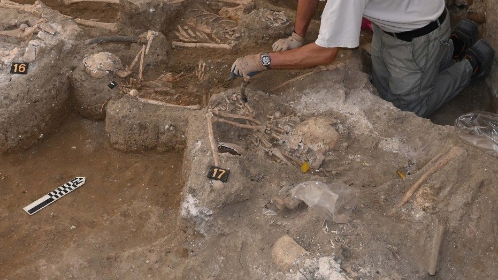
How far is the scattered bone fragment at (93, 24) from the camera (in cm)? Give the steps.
Endpoints: (75, 22), (117, 27)
Physical span ≈ 30.5 cm
Span in the image = √((117 - 75)² + (27 - 22)²) = 42 px
Focal length ≈ 550 px
Distance = focal length · physical span / span in the image = 550 · 30.5 / 42 = 399.4 cm
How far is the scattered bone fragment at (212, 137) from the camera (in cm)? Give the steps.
Endpoints: (208, 109), (215, 166)
Physical span ≈ 30.8 cm
Span in the image = √((215 - 208)² + (166 - 109)²) = 57 px
Distance = focal length · physical span / span in the image = 550 · 30.8 / 57 = 297.2 cm
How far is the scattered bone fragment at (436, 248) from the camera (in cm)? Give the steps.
Endpoints: (440, 222), (431, 275)
Physical span ≈ 25.1 cm
Span in the image = √((440 - 431)² + (275 - 222)²) = 54 px
Distance = focal length · physical span / span in the image = 550 · 25.1 / 54 = 255.6 cm
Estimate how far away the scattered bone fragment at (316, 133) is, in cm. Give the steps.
Endpoints: (293, 134), (339, 134)
Physical span ≈ 25.5 cm
Span in the image = 339 - 293 = 46 px
Distance = focal length · physical span / span in the image = 550 · 25.5 / 46 = 304.9 cm
